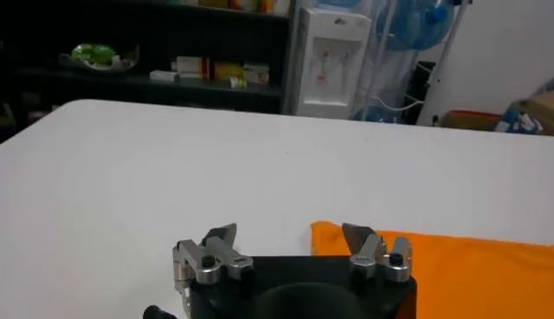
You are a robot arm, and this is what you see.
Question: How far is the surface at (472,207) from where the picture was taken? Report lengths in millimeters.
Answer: 318 millimeters

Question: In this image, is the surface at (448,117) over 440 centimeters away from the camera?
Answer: no

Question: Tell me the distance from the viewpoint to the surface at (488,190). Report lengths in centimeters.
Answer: 35.0 centimeters

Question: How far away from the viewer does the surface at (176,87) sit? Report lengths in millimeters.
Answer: 1489 millimeters

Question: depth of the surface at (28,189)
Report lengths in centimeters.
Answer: 27.0 centimeters

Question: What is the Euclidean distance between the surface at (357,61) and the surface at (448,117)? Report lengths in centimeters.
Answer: 98.6 centimeters

